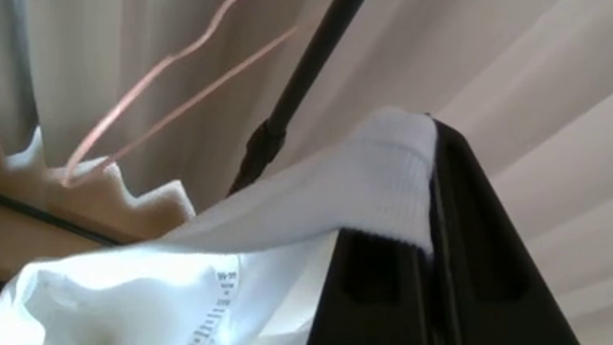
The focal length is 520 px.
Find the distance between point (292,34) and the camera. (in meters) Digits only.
0.71

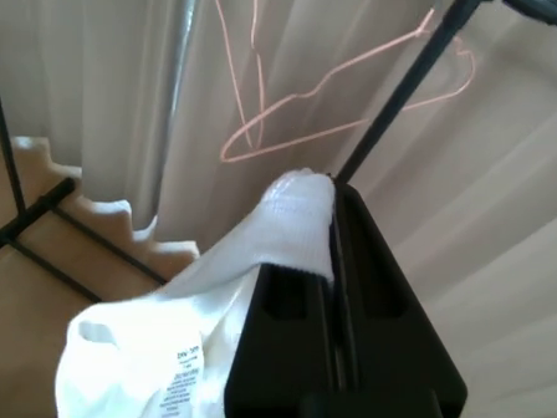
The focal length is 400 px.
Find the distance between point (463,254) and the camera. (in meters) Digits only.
0.87

